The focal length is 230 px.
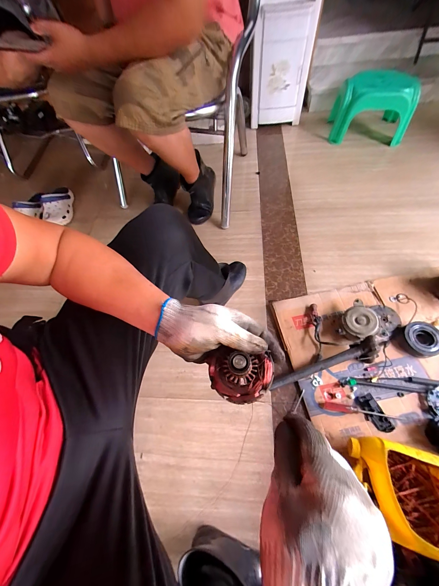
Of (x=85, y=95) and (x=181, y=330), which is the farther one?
(x=85, y=95)

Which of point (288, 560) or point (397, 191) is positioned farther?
point (397, 191)

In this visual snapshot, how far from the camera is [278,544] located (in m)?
0.15

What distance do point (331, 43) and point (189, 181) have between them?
202.8cm

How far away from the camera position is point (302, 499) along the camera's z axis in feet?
0.54

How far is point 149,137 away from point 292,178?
0.85 meters

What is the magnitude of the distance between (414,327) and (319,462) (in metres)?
0.77

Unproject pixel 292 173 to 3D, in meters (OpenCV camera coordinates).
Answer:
(0.401, -0.650, 1.269)

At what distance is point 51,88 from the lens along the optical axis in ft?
2.00

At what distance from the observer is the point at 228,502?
58.6 centimetres

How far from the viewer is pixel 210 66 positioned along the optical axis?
0.71 m

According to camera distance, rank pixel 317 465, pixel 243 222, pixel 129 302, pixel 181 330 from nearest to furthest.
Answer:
1. pixel 317 465
2. pixel 181 330
3. pixel 129 302
4. pixel 243 222

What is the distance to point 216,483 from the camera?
0.61 meters

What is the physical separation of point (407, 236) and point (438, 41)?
1826 mm

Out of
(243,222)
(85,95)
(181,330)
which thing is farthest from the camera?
(243,222)

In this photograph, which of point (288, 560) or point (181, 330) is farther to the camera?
point (181, 330)

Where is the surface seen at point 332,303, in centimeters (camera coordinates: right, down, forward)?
(39.9, 3.7, 82.2)

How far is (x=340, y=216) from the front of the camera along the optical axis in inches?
42.12

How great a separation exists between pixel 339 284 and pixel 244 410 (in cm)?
55.8

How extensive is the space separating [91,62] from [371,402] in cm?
113.6

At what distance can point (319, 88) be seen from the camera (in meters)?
1.62

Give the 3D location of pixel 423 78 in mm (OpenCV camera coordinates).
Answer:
(1380, -1448, 1570)

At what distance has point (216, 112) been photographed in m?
0.80
